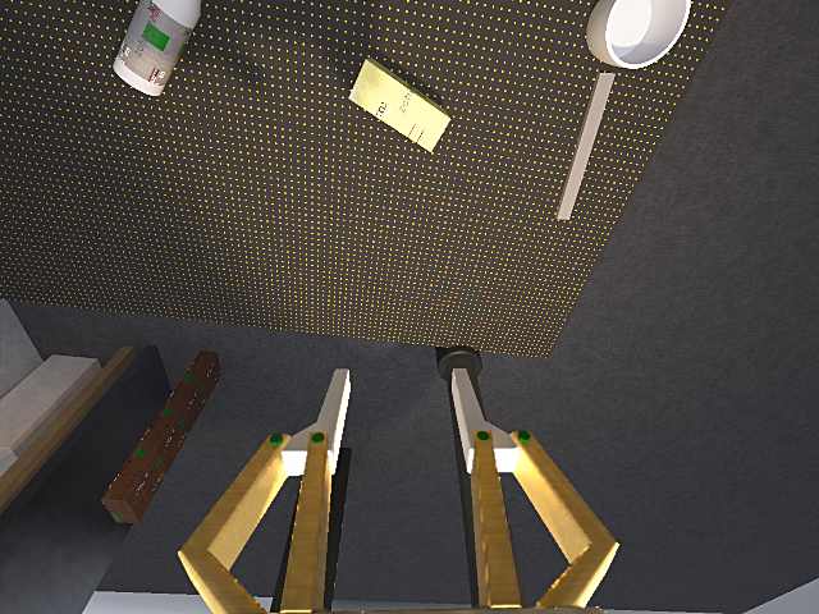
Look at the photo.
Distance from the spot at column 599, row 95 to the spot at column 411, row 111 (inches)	9.8
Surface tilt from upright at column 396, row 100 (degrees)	90
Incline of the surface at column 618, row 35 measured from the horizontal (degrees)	0
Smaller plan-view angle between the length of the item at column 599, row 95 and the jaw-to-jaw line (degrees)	88
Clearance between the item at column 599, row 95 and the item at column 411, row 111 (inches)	7.3
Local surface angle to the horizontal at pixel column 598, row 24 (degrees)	87
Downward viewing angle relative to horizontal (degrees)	54
